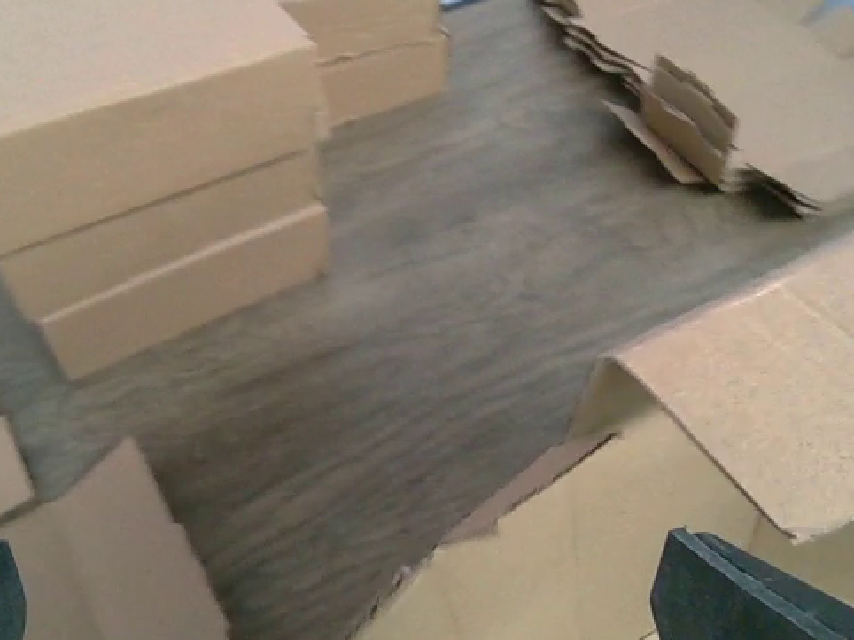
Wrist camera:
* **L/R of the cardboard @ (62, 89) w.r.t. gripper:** Left.
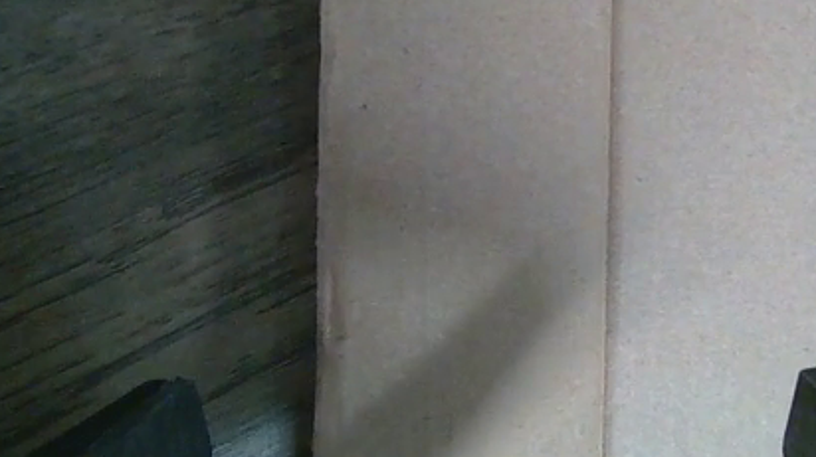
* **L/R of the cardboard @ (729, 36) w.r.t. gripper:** Right.
